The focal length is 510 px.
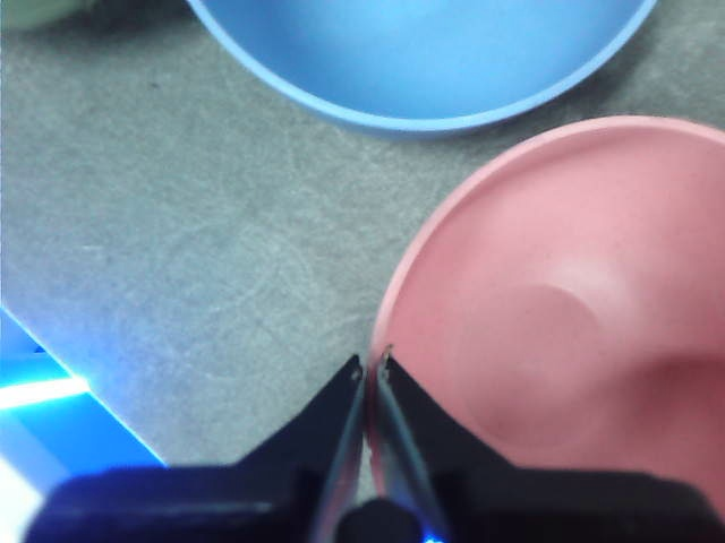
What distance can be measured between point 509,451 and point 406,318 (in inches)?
2.50

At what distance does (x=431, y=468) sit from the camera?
0.08 meters

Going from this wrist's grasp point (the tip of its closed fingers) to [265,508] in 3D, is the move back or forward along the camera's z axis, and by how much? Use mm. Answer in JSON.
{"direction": "back", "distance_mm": 81}

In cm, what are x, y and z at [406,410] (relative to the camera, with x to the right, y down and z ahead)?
(0.7, 2.7, 9.9)

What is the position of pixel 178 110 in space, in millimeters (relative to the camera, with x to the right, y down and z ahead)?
(-79, -65, 209)

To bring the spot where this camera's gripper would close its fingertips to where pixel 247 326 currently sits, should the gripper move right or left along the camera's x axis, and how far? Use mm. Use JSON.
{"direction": "left", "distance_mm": 50}

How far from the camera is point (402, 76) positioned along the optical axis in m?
0.20

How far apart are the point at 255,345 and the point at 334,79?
0.11 meters

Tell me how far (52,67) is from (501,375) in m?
0.21

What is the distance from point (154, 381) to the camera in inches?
8.10

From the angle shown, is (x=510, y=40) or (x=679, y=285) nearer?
(x=679, y=285)

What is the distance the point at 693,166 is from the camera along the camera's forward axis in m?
0.14

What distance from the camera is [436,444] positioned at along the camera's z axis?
0.286ft

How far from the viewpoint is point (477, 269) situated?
16.8 cm

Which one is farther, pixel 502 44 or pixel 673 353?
pixel 502 44

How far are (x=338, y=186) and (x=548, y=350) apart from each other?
10.3 cm

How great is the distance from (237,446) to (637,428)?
0.15 meters

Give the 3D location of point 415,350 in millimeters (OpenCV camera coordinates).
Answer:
(13, 24, 153)

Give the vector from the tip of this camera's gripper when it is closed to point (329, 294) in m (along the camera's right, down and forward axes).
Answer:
(-0.017, -0.016, 0.075)

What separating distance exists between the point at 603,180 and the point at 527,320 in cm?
5.3

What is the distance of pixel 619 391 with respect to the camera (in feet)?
0.56

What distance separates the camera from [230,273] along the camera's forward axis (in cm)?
20.7

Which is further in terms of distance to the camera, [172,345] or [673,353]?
[172,345]

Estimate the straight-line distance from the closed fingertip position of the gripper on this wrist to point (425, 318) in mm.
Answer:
30

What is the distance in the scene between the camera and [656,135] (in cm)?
13.5
